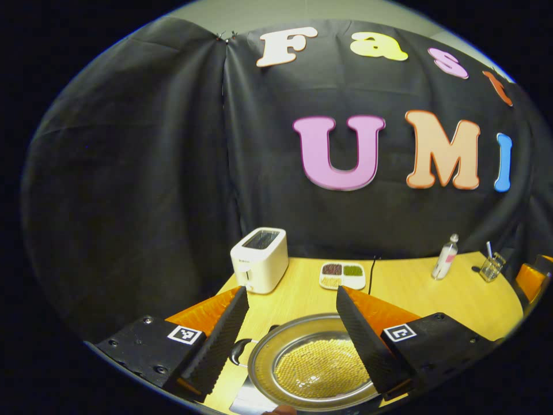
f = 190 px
- nearer the camera? the small bottle @ (444,257) or the spot at (438,219)
- the small bottle @ (444,257)
- How far do you reckon the spot at (328,127) is from the white toaster @ (260,259)? Roughly is fine. Don't use digits.
- fifty-one centimetres
- distance from camera to the white toaster @ (260,259)? Roughly is fine. Don't use digits.
- forty-seven centimetres
- From the camera, how far is the spot at (328,127)? Roughly is fine. Don't use digits.
- fifty-four centimetres
